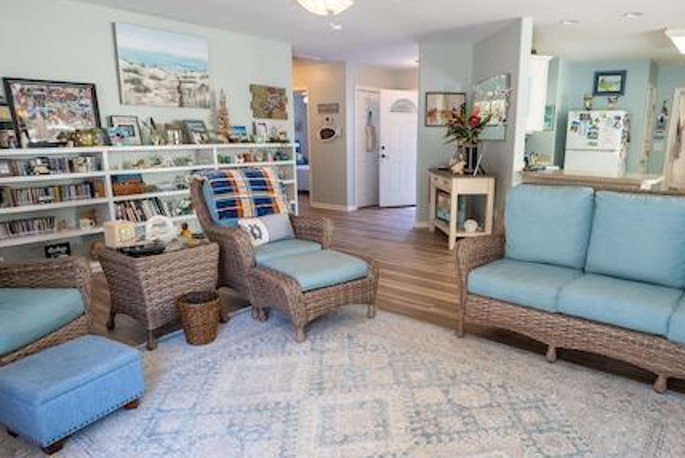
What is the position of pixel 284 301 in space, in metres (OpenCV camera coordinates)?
(-0.35, 0.46, 2.97)

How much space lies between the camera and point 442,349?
2776mm

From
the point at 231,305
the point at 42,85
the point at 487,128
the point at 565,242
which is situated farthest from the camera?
the point at 487,128

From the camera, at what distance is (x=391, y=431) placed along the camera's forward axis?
2004 millimetres

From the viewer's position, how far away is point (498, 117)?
212 inches

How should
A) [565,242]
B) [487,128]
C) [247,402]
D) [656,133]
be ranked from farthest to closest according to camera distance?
[656,133] → [487,128] → [565,242] → [247,402]

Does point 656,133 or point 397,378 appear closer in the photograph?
point 397,378

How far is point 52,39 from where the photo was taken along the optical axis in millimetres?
4617

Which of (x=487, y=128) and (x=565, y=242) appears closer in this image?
(x=565, y=242)

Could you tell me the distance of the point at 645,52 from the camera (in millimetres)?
6468

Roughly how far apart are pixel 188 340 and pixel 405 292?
175 centimetres

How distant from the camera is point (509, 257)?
10.2 ft

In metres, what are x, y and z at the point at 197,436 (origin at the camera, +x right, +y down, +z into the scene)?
(-0.62, 0.89, 2.04)

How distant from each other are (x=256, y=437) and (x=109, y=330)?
1.71 metres

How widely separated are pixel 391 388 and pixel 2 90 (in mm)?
4167

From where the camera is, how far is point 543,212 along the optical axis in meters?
2.93

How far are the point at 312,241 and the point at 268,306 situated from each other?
0.72m

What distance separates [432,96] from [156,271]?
4.72 meters

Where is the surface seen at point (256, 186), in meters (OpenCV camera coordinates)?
(-0.65, -0.32, 3.78)

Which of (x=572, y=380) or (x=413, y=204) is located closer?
(x=572, y=380)

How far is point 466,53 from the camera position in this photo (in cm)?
636

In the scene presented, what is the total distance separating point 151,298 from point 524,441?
220 centimetres

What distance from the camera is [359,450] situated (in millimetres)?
1890
